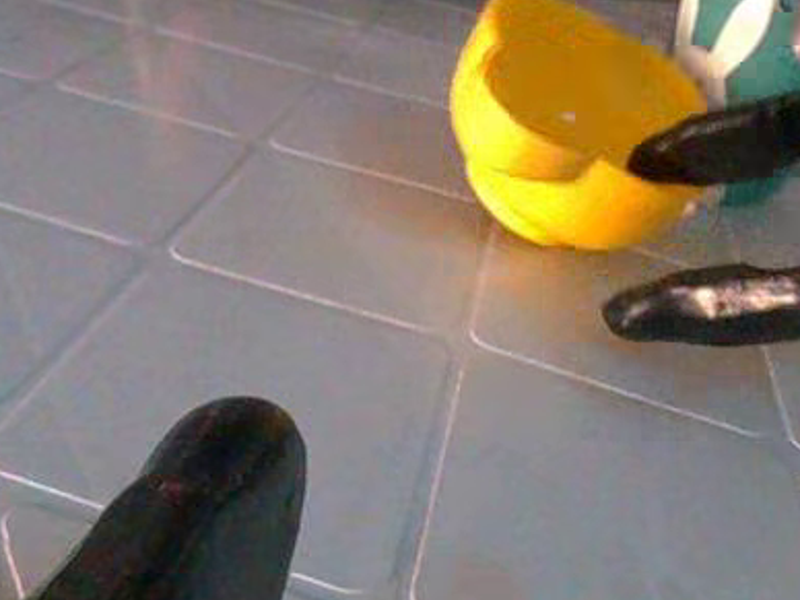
To fit around the yellow bowl, the fingers should spread 3.8 in.
Along the camera's viewing axis, the yellow bowl is 12.7 in out.
